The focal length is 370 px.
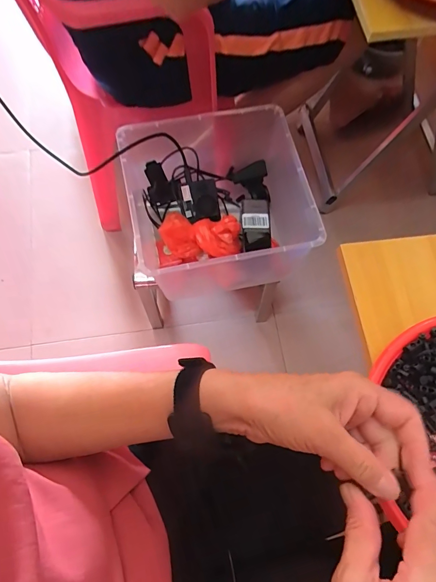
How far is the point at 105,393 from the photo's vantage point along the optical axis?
0.271 m

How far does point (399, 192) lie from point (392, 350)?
912 mm

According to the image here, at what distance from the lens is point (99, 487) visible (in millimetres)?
297

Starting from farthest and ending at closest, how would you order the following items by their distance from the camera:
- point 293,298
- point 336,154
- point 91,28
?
point 336,154
point 293,298
point 91,28

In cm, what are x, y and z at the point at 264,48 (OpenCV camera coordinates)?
(8.7, -42.0, 76.8)

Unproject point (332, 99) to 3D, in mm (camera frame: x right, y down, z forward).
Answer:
(344, -538, 1214)

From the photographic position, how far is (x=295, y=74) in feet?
2.752

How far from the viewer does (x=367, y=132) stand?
125.5 cm

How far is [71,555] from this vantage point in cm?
22.9

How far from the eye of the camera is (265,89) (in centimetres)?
85.5

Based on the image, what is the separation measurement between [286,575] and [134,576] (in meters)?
0.172

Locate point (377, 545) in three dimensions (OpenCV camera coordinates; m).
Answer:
(0.096, 0.151, 0.189)

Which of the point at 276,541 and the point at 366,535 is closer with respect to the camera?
the point at 366,535

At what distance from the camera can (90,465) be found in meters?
0.311

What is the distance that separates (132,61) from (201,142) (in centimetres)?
16.9

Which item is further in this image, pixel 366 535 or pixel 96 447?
pixel 96 447

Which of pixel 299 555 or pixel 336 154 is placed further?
pixel 336 154

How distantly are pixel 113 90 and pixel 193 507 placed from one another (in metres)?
0.762

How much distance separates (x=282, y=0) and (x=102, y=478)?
85.2 centimetres

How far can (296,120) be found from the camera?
48.91 inches

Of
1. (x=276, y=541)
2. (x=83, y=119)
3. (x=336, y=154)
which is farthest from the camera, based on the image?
(x=336, y=154)

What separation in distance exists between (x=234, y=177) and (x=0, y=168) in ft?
2.289

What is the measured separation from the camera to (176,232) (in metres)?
0.676
